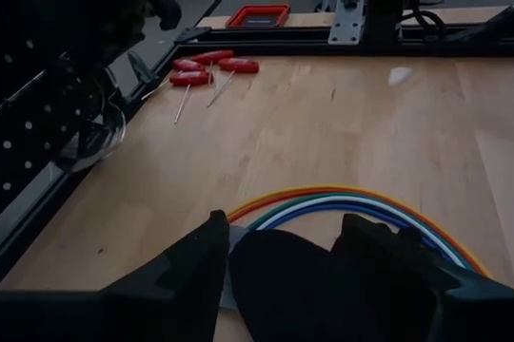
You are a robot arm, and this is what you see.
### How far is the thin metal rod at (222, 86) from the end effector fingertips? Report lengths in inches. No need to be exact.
17 in

